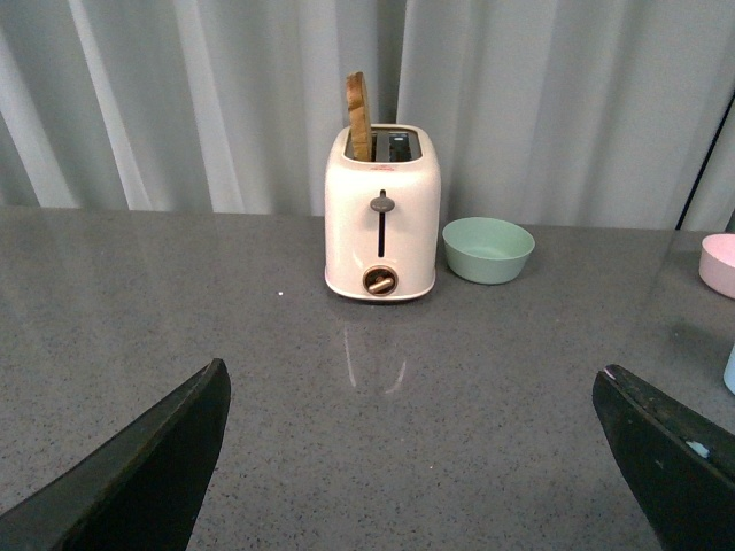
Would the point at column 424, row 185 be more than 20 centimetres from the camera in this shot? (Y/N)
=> Y
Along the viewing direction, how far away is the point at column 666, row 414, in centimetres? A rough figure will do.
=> 8 centimetres
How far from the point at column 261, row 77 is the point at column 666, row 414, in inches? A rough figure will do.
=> 28 inches
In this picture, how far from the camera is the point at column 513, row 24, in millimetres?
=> 601 millimetres
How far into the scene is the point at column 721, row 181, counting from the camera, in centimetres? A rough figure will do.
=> 70 centimetres
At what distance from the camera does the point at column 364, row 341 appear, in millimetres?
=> 496 millimetres
